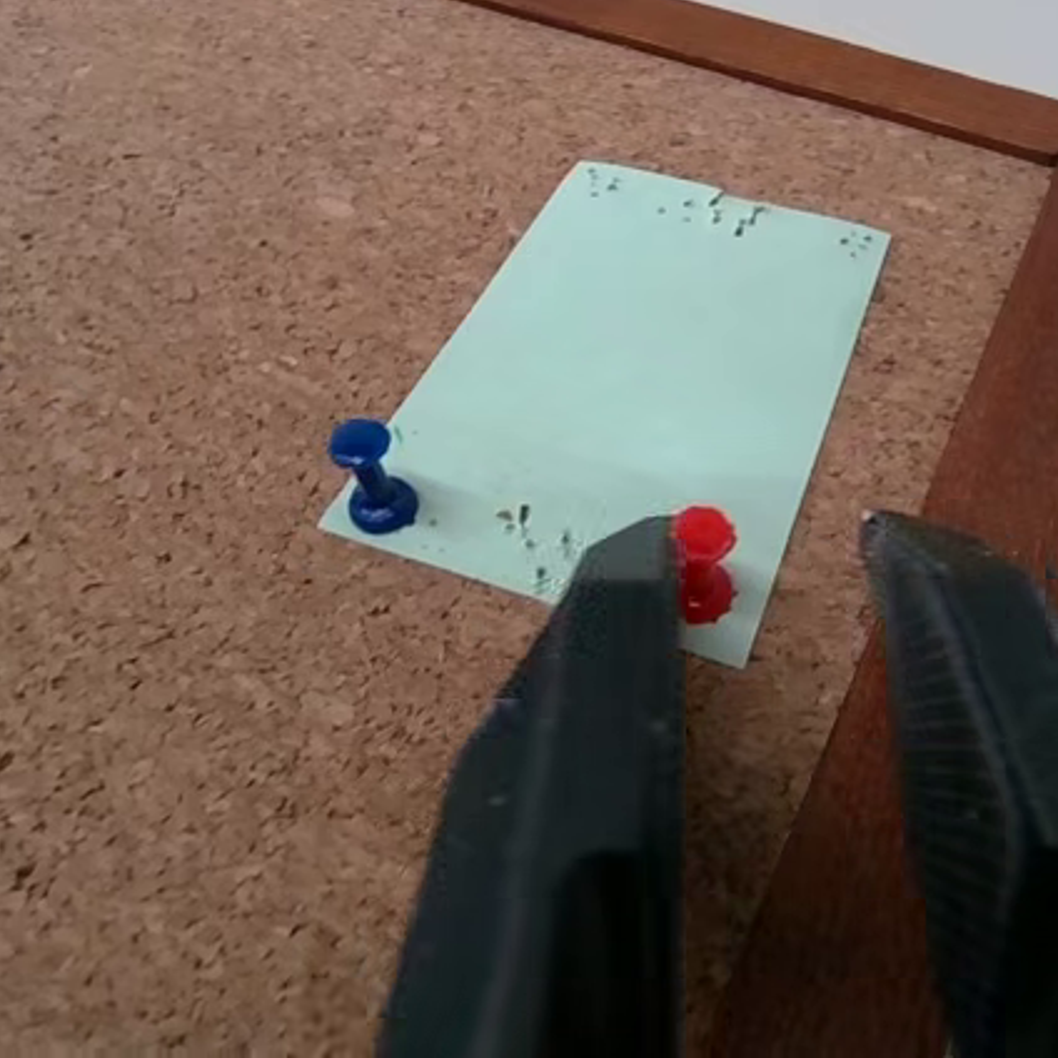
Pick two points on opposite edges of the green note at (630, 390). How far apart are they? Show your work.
Real size ≈ 4.9 cm
Edge pixels: (456, 333), (818, 453)
Size in the image = √((818 - 456)² + (453 - 333)²) = 381 px
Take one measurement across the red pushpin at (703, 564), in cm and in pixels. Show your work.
Real size ≈ 1.2 cm
Edge pixels: (703, 507), (703, 625)
Size in the image = 625 - 507 = 118 px
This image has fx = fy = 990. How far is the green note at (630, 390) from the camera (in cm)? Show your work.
Depth = focal length × real size / size in the image = 990 × 4.9 / 381 = 12.7 cm
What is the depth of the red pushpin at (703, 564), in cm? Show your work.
Depth = focal length × real size / size in the image = 990 × 1.2 / 118 = 10.1 cm
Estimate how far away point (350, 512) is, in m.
0.11
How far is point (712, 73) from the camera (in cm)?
17.1
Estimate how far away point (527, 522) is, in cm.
11.0
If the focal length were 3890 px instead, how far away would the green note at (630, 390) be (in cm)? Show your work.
Depth = focal length × real size / size in the image = 3890 × 4.9 / 381 = 50.0 cm
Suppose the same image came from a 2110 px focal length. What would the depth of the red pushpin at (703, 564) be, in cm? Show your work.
Depth = focal length × real size / size in the image = 2110 × 1.2 / 118 = 21.5 cm
